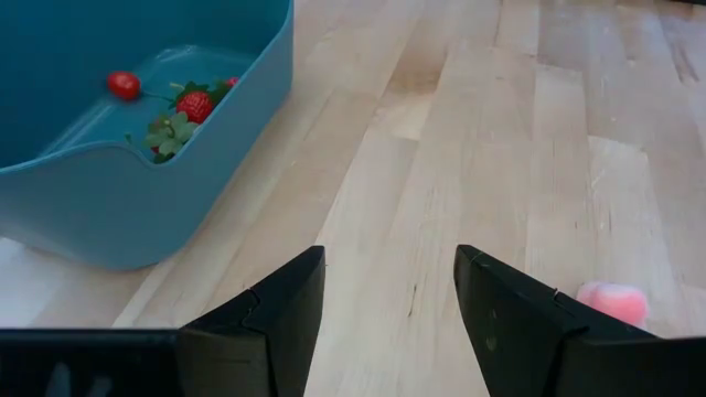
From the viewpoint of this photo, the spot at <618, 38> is 16 in away.
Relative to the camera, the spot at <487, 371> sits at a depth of 3 in.
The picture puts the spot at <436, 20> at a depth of 17 in.
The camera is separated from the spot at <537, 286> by 3 in.
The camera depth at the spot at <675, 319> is 9 in.
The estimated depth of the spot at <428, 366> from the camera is 8 in.
